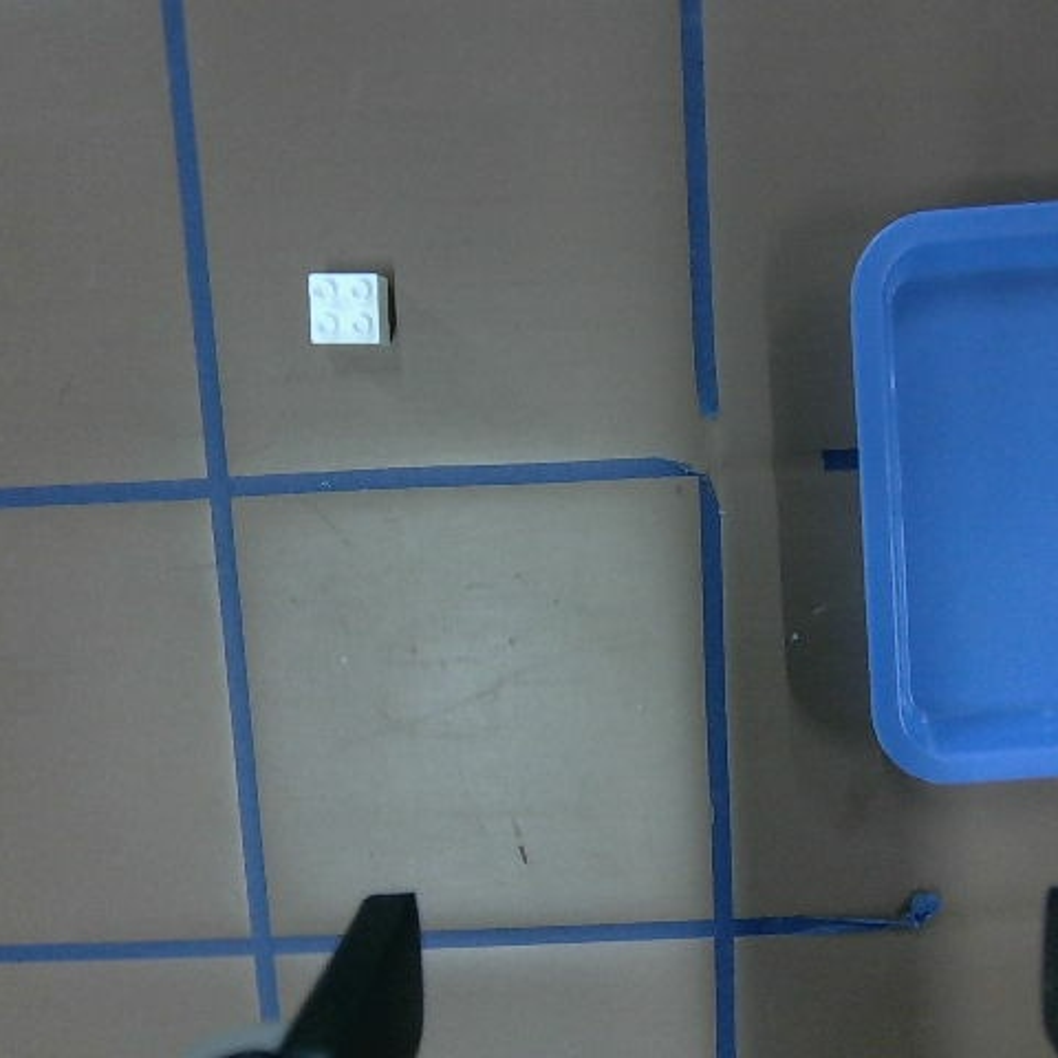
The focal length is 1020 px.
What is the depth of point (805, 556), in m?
0.502
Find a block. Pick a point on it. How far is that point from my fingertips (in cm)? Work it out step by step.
Where the fingertips would meet: at (737, 898), depth: about 16.0 cm
Block: at (347, 303), depth: about 47.2 cm
Ahead = object depth - fingertip depth = 47.2 - 16.0 = 31.2 cm
Right of the fingertips: about -15.8 cm
Down from the fingertips: about -16.2 cm
Total distance = sqrt(ahead^2 + right^2 + down^2) = sqrt(31.2^2 + (-15.8)^2 + (-16.2)^2) = 38.5 cm
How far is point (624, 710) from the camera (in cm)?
51.2
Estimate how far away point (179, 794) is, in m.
0.518
